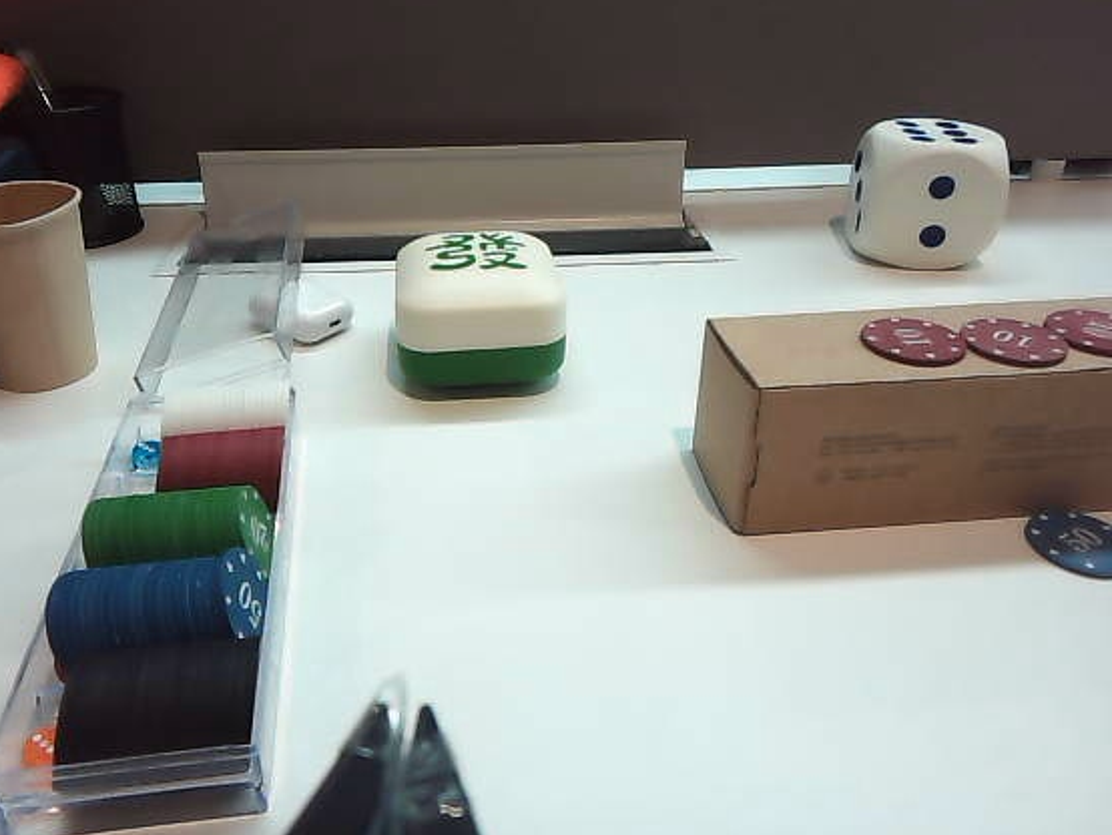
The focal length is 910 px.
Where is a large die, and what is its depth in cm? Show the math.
Location: (932, 175)
Edges: (921, 267), (936, 119)
Size in the image = sqrt((936 - 921)^2 + (267 - 119)^2) = 149 px
True size ≈ 10.0 cm
Depth = focal length * true size / size in the image = 910 * 10.0 / 149 = 61.1 cm
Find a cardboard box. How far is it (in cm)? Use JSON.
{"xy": [819, 434], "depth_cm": 34.9}
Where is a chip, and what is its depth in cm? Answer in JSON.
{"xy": [1006, 340], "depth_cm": 36.3}
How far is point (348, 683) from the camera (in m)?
0.306
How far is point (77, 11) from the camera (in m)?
0.677
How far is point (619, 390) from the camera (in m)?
0.474
